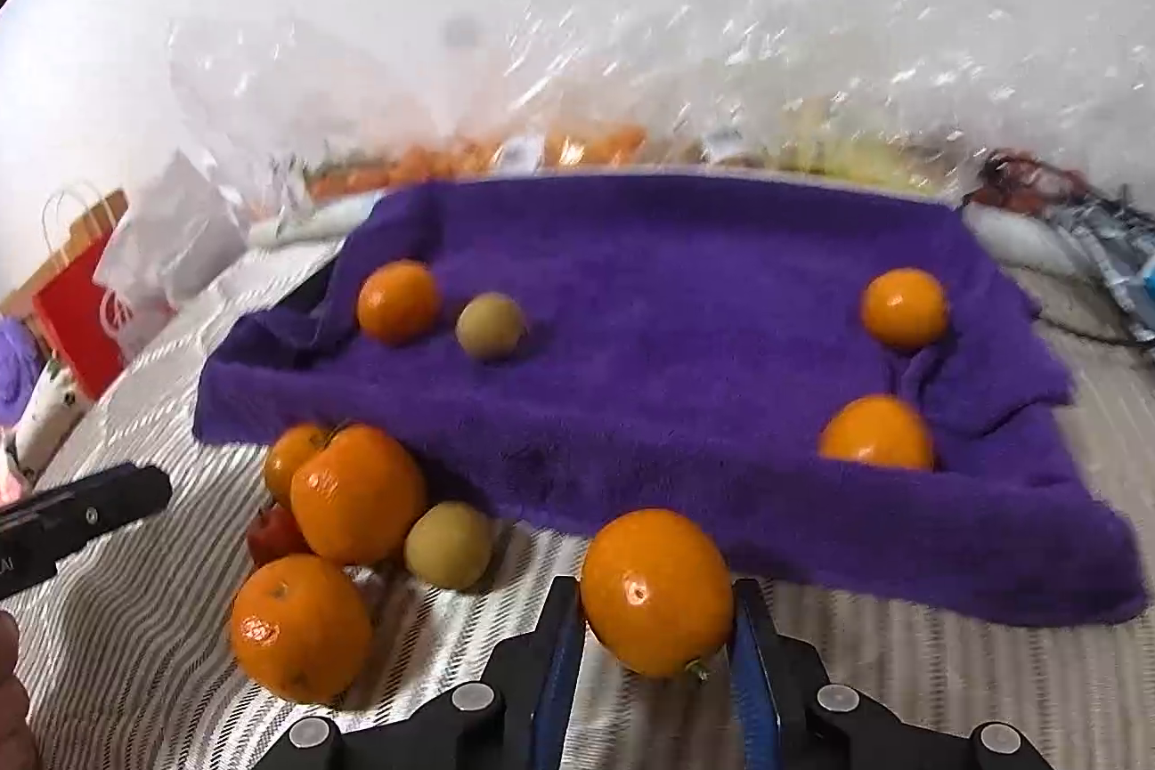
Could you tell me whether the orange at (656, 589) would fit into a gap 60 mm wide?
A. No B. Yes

B.

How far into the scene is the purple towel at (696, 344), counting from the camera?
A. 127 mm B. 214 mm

B.

